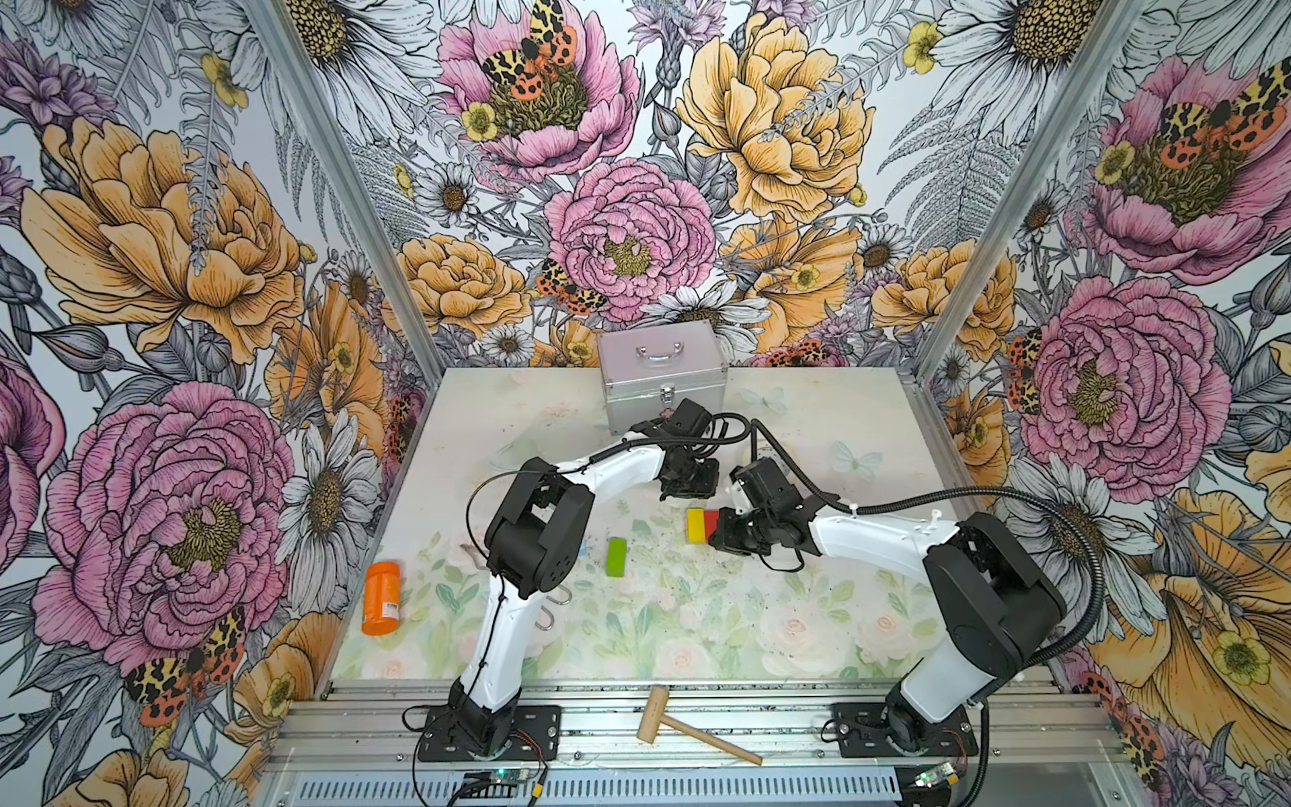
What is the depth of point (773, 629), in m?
0.855
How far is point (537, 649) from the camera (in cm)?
83.2
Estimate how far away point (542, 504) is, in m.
0.603
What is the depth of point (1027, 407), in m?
0.945
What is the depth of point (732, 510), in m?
0.834
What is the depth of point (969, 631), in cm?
48.3
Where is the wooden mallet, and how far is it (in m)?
(654, 719), 0.751 m
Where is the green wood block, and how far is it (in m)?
(618, 551), 0.939 m
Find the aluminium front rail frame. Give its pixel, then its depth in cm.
(724, 738), 76.3 cm
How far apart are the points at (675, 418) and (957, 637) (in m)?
0.464
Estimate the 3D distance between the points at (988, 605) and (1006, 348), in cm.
72.1
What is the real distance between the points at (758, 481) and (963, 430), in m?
0.669
